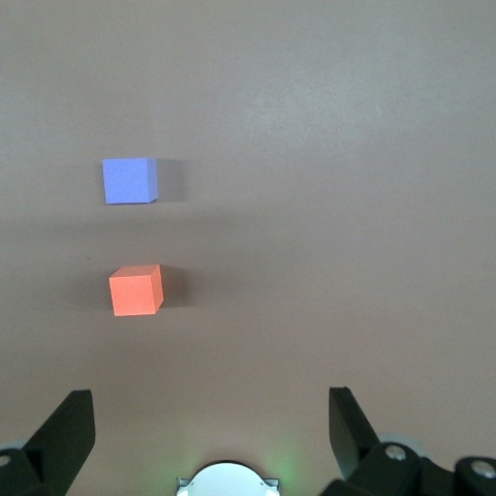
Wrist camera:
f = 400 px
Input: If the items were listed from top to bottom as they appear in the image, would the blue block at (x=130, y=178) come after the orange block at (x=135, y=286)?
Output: No
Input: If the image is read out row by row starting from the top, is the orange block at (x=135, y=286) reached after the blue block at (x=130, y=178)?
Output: Yes
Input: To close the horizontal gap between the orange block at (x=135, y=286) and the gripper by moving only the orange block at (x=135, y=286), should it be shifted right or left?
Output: Right
